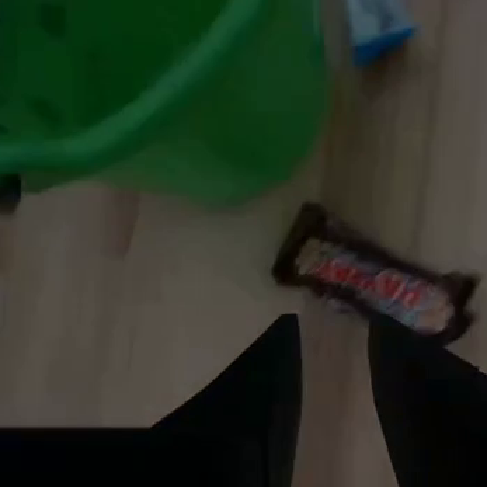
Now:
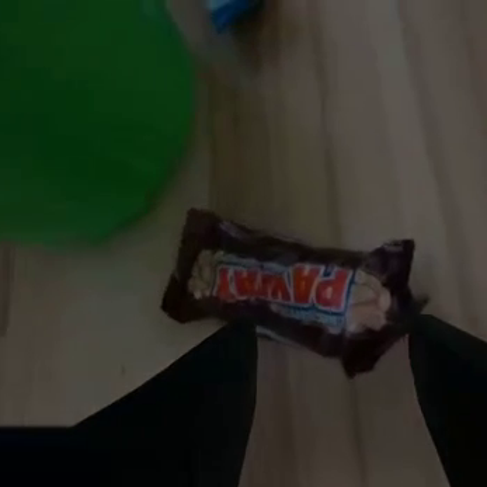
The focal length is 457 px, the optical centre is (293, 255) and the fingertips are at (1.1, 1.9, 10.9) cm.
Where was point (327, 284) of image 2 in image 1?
[409, 291]
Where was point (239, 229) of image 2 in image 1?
[342, 228]
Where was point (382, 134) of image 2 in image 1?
[468, 178]
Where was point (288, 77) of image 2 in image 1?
[403, 109]
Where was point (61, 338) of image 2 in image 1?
[175, 274]
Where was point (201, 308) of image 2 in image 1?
[300, 279]
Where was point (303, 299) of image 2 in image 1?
[388, 296]
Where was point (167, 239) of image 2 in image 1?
[277, 217]
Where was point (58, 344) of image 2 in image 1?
[172, 277]
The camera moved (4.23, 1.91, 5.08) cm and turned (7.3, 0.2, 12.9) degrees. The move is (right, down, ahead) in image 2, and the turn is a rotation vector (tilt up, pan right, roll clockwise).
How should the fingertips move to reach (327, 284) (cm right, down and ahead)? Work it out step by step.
Same point in image 1: (409, 291)
Lens distortion: small
With the camera's turn undone = (409, 291) rotated by (-7.3, -0.2, -12.9) degrees = (421, 323)
Shift in x = 421 - 327 = 94 px
Pixels from centre = 421 - 293 = 128 px
Depth = (focal length * move right - pixels from centre * move ahead) / shift = (457 * 4.23 - 128 * 5.08) / 94 = (1933.11 - 650.24) / 94 = 1282.87 / 94 = 13.6 cm
Right of the camera = (x - centre x) * depth / focal length = (327 - 293) * 13.6 / 457 = 1.0 cm
Down from the camera = (y - centre y) * depth / focal length = (284 - 255) * 13.6 / 457 = 0.9 cm
From the fingertips = (right, down, depth) - fingertips = (1.0, 0.9, 13.6) - (1.1, 1.9, 10.9) = (-0.1, -1.0, 2.7) cm
If I closed now, would that point be between the fingertips? no
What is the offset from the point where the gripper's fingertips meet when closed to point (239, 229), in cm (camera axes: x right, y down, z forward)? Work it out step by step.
Same point in image 1: (342, 228)
Lens distortion: small
With the camera's turn undone = (342, 228) rotated by (-7.3, -0.2, -12.9) degrees = (340, 276)
Shift in x = 340 - 239 = 101 px
Pixels from centre = 340 - 293 = 47 px
Depth = (focal length * move right - pixels from centre * move ahead) / shift = (457 * 4.23 - 47 * 5.08) / 101 = (1933.11 - 238.76) / 101 = 1694.35 / 101 = 16.8 cm
Right of the camera = (x - centre x) * depth / focal length = (239 - 293) * 16.8 / 457 = -2.0 cm
Down from the camera = (y - centre y) * depth / focal length = (229 - 255) * 16.8 / 457 = -1.0 cm
From the fingertips = (right, down, depth) - fingertips = (-2.0, -1.0, 16.8) - (1.1, 1.9, 10.9) = (-3.1, -2.9, 5.9) cm
If I closed now, would that point be between the fingertips? no
